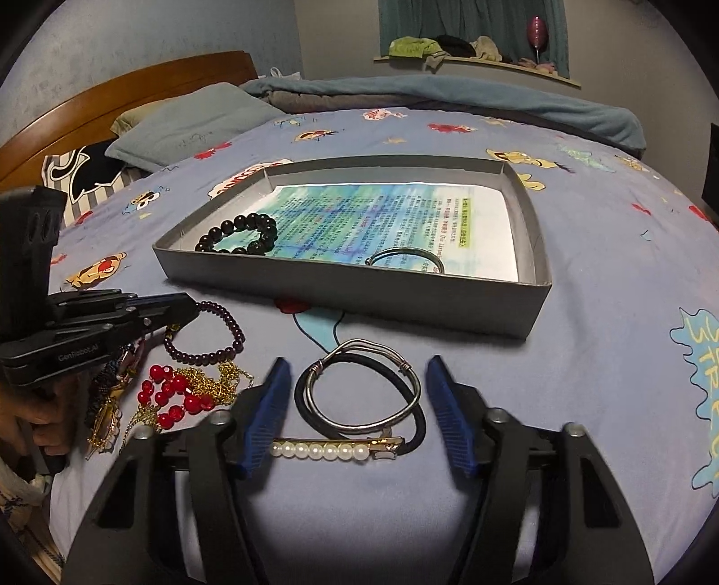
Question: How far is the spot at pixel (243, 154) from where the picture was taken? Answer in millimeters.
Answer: About 558 millimeters

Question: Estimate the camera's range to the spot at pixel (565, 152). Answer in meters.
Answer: About 0.41 meters

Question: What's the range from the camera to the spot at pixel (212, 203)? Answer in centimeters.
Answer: About 26 centimeters

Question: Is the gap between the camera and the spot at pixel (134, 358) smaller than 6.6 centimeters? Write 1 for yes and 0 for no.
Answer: 0

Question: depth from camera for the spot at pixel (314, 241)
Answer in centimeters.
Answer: About 22 centimeters

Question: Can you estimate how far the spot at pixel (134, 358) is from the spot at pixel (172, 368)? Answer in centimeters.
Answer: About 4 centimeters

